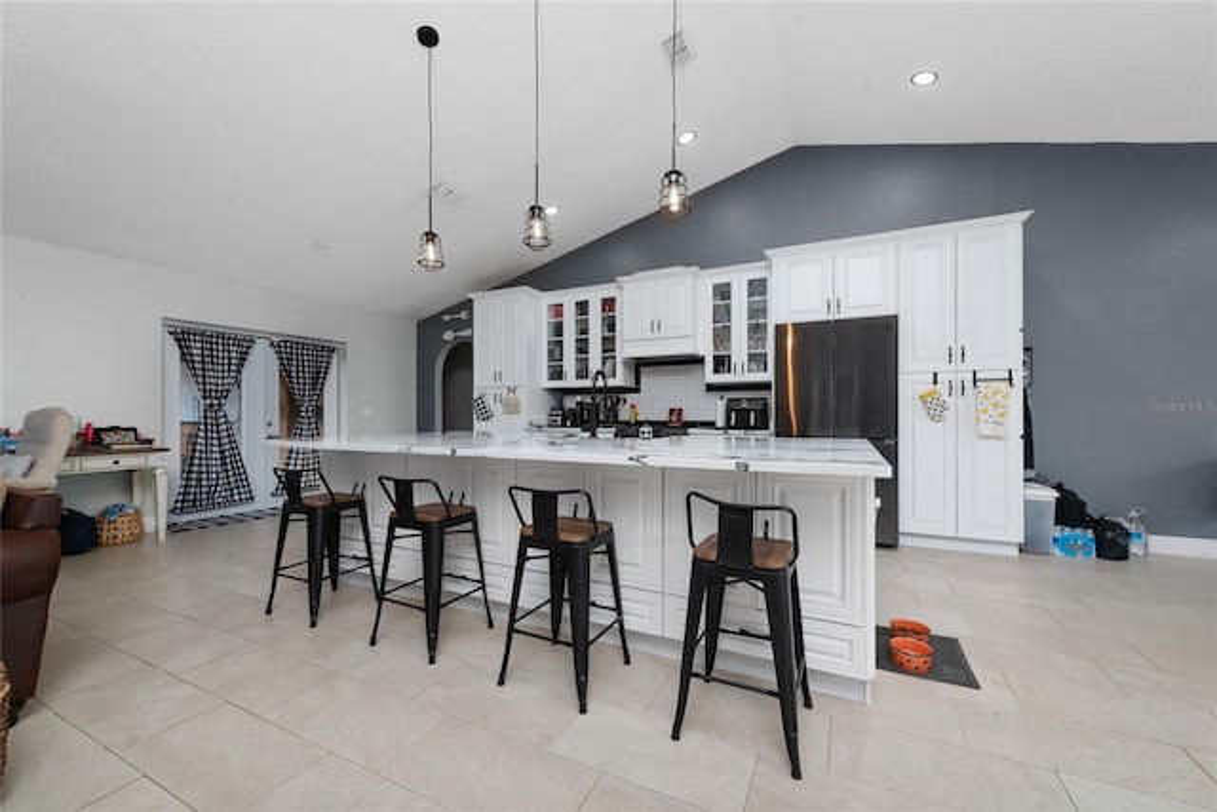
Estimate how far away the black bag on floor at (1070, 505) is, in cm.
391.3
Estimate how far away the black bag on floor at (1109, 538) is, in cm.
372.9
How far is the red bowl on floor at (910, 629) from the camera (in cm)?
241.8
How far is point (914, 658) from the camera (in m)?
2.180
